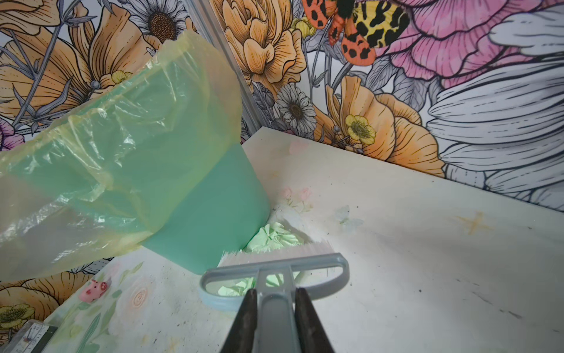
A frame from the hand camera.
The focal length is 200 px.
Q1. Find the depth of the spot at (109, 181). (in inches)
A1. 6.4in

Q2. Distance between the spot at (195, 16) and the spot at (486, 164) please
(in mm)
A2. 604mm

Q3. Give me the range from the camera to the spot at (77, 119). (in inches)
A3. 6.0in

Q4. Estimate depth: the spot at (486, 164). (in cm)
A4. 24.8cm

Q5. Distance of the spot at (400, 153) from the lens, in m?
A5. 0.333m

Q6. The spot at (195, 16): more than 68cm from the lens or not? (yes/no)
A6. no

